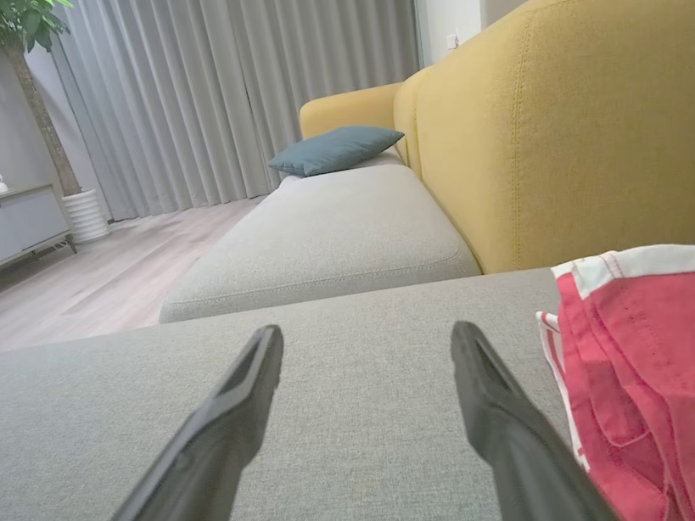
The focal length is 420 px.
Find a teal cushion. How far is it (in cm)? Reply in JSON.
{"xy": [332, 152], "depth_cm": 170.1}
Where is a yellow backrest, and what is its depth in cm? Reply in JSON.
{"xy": [569, 128], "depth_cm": 51.4}
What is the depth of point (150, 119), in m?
3.586
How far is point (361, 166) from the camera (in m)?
1.807
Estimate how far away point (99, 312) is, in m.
1.711
